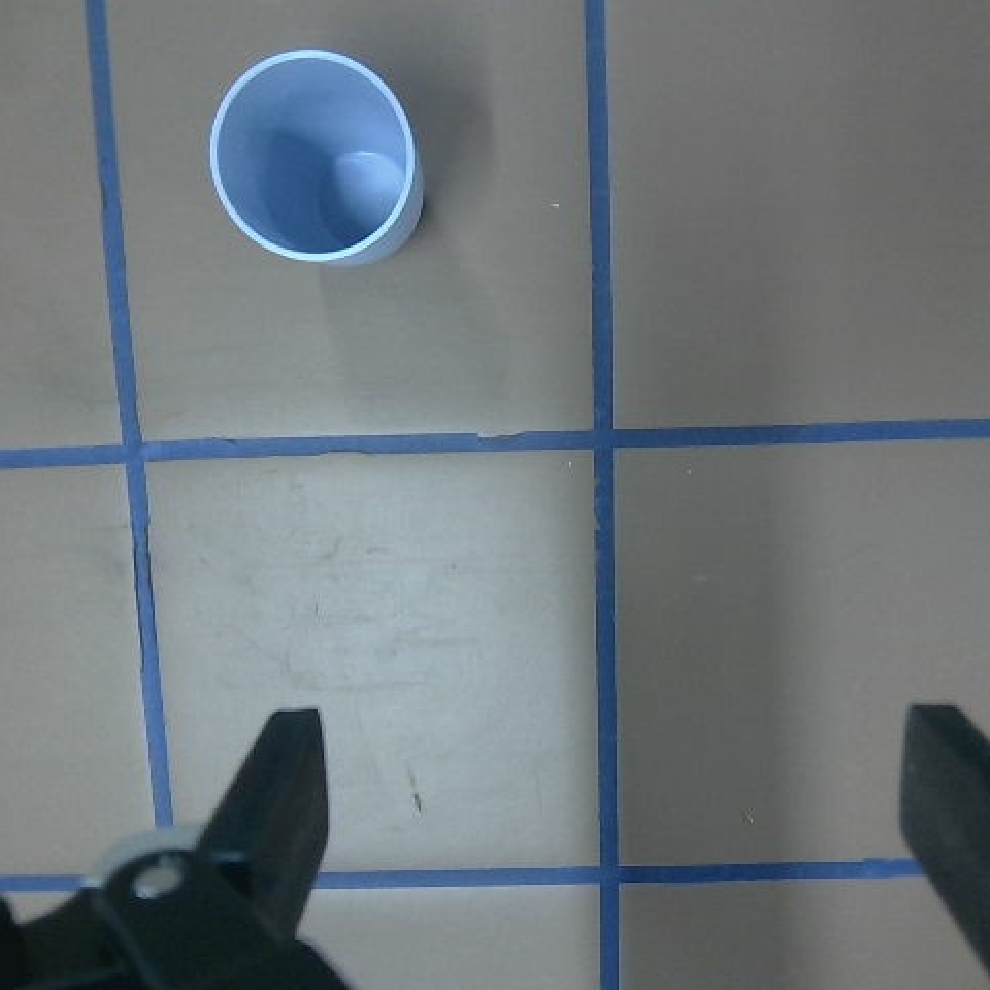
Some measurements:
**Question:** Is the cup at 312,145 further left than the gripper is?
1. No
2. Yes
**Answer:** 2.

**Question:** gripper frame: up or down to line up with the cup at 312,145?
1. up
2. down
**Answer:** 1.

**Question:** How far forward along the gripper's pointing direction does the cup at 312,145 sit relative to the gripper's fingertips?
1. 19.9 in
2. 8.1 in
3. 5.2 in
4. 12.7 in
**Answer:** 4.

